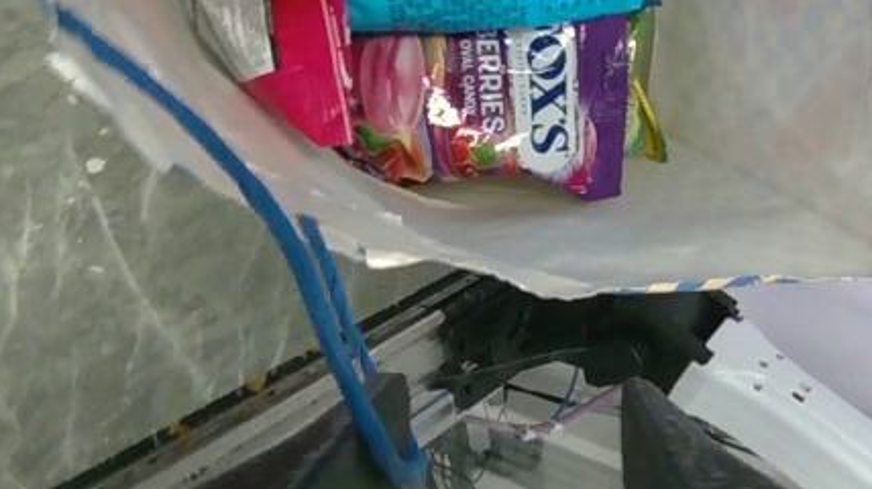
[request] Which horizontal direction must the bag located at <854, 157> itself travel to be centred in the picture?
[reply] left
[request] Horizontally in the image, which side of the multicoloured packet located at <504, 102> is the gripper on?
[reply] right
